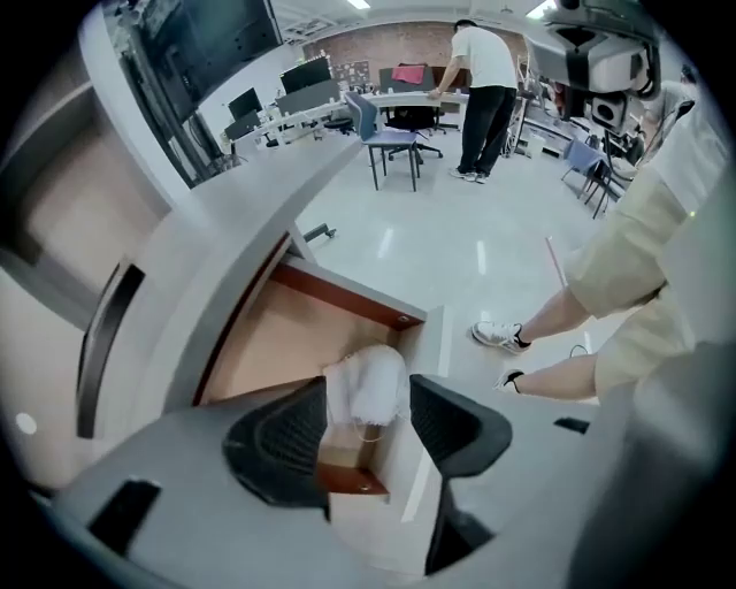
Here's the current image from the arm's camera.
Give the 3D distance separating the desk drawer near (288, 341) and the point at (477, 228).

1348 millimeters

How far apart, point to point, are the point at (327, 255) and the point at (383, 229)?

429 millimeters

Does the desk drawer near (288, 341) fall at a range of less than 110 millimeters from the camera?

no

how much deeper in the frame is the point at (423, 147) than the point at (383, 229)

567 millimeters

Tell me the distance from the camera to the point at (327, 255).

1107 millimeters

